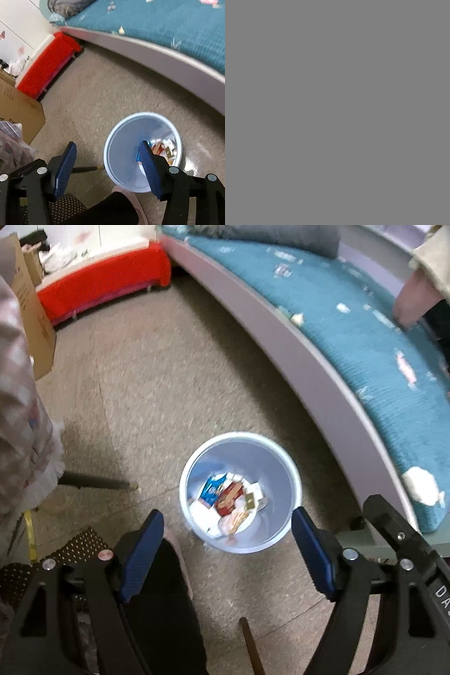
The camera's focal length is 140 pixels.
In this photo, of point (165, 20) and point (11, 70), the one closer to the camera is point (165, 20).
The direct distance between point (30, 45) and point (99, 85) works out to 110.4 cm.
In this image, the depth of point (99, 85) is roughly 101.2 cm.
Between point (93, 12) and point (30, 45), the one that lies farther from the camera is point (30, 45).
